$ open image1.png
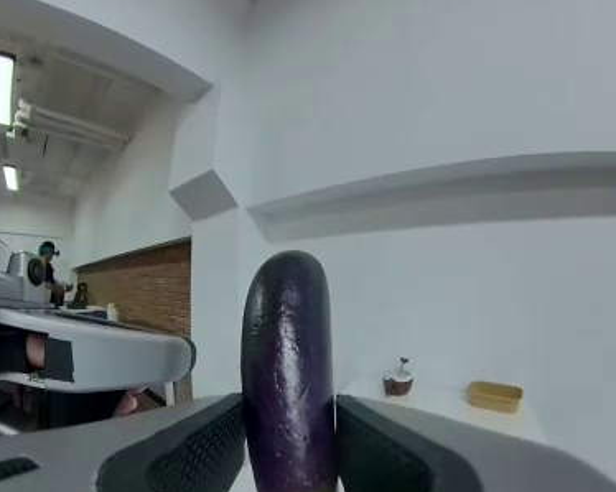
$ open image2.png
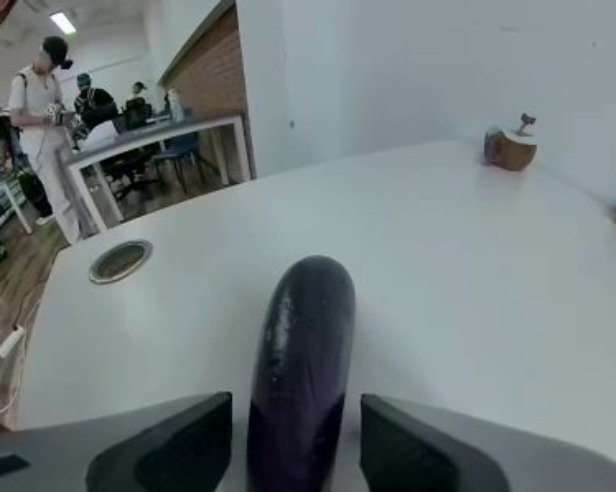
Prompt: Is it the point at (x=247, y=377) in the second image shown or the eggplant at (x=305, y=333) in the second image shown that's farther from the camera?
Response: the point at (x=247, y=377) in the second image shown

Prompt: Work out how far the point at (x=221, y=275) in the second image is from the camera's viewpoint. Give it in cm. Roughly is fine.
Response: 19 cm

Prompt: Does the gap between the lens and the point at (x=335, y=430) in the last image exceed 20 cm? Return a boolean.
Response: false

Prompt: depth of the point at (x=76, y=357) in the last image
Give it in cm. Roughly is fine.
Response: 12 cm

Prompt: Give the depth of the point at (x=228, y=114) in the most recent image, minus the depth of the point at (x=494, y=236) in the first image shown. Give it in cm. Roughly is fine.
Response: 98 cm

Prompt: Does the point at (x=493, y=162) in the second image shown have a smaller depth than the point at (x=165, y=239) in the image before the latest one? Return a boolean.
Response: true

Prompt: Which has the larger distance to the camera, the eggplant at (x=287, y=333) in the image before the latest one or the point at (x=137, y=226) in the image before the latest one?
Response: the point at (x=137, y=226) in the image before the latest one

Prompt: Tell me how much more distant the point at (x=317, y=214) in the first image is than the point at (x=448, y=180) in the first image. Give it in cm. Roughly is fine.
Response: 31 cm

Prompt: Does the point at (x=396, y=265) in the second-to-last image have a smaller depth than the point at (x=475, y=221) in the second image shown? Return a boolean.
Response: false

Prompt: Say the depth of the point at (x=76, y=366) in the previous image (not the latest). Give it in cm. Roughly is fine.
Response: 8 cm

